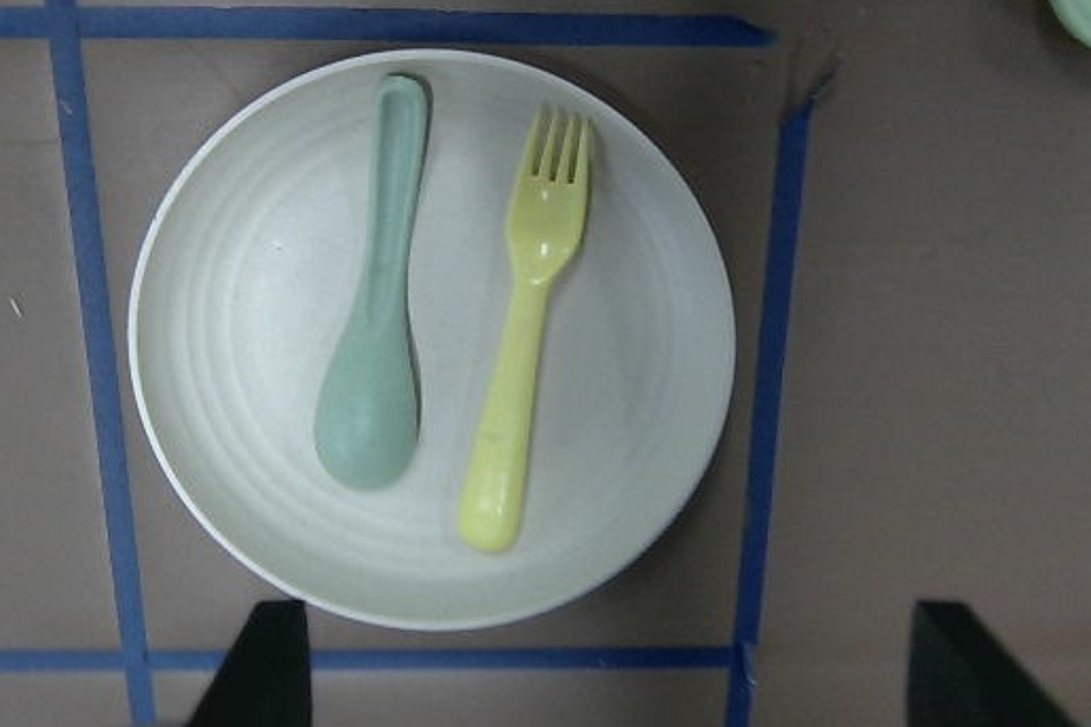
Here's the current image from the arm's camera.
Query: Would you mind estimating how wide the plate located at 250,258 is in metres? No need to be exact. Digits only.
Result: 0.21
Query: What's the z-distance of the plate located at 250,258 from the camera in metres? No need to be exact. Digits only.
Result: 0.34
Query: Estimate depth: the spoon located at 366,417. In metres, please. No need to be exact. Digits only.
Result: 0.36
